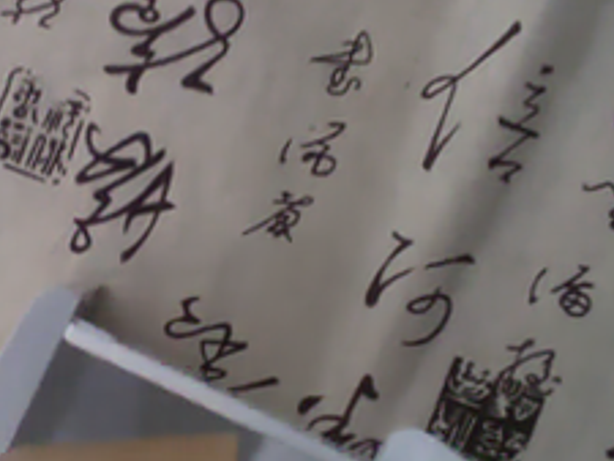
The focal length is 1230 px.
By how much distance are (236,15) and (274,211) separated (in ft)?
0.206

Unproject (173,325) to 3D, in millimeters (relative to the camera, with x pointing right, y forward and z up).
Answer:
(-42, 390, -30)

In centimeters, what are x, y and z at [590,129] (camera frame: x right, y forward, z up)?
(8.8, 40.8, 3.1)

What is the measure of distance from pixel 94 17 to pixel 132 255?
0.076 metres

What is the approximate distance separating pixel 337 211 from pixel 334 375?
0.171 feet

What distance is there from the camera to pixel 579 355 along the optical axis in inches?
16.11

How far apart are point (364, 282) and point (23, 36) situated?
0.133 metres

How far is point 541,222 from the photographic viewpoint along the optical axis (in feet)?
1.333

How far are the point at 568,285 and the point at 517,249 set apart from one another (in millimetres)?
20

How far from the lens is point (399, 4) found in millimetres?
398

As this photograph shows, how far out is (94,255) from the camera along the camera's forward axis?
38.6 cm

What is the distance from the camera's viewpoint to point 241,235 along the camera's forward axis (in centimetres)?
39.2

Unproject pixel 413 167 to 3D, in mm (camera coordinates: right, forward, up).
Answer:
(33, 398, 20)

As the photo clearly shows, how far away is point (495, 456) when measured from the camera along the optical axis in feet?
1.332

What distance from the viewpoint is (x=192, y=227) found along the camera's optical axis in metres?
0.390

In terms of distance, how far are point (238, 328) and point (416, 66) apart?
0.326 ft

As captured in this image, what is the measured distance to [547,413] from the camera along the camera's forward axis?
0.408 metres

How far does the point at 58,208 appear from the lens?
0.385 m
